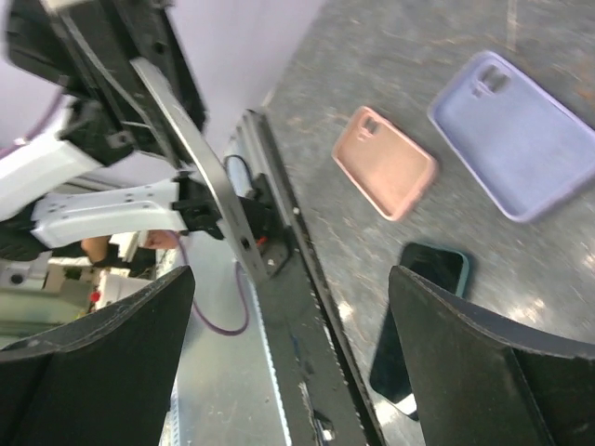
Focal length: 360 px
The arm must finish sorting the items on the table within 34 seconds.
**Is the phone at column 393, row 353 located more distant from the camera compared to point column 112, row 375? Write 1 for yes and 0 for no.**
1

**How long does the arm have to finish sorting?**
It has 34 seconds to finish.

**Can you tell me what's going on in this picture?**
A robot's wrist camera looks past dark gripper fingers at a grey marbled table holding a pinkish case, a lavender case and a flat black object, with a black and white robot arm at the left.

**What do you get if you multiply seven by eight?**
Seven times eight is 56.

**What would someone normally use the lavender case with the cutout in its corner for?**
It looks like a phone case, which is used to protect a phone from knocks and scratches.

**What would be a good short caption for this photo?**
Robot gripper above coloured phone cases

